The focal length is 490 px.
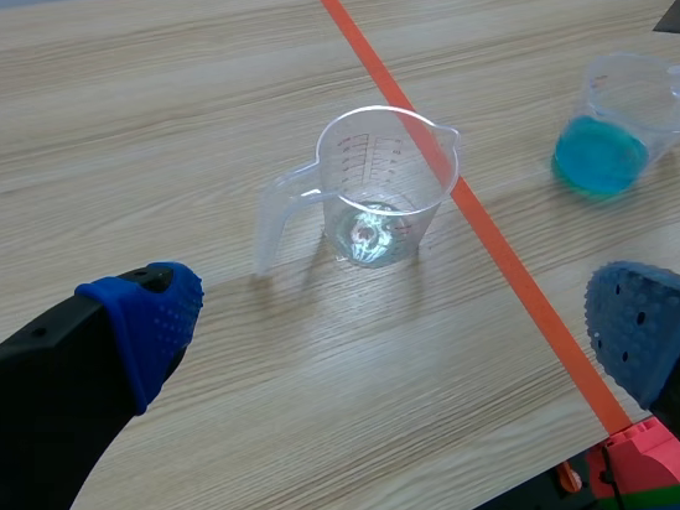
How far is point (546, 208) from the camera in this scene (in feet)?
1.366

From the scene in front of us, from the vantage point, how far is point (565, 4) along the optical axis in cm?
58.5

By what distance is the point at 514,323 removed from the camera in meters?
0.359

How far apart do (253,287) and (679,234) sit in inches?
14.24

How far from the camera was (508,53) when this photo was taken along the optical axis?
1.736ft

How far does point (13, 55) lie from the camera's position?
19.39 inches

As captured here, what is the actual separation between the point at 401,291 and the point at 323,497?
0.153 metres

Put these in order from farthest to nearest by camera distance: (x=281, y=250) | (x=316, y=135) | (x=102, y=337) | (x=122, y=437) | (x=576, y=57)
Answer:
(x=576, y=57) > (x=316, y=135) > (x=281, y=250) > (x=122, y=437) > (x=102, y=337)

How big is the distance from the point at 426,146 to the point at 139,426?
269 millimetres

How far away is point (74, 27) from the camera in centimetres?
51.8

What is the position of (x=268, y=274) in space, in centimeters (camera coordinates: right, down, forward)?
(-5.4, 1.5, 37.3)

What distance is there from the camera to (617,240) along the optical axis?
40.0cm

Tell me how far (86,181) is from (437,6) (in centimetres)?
43.0

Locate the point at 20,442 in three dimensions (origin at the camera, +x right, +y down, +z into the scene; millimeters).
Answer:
(-45, 27, 69)

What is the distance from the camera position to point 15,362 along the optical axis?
6.8cm

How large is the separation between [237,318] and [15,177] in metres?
0.234

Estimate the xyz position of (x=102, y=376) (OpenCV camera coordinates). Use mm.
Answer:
(-41, 21, 85)

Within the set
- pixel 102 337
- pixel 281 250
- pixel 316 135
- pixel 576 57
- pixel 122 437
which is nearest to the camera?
pixel 102 337

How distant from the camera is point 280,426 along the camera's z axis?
0.314 meters

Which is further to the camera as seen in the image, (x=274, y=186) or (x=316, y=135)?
(x=316, y=135)

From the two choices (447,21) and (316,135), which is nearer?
(316,135)

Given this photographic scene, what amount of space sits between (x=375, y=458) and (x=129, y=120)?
365 mm
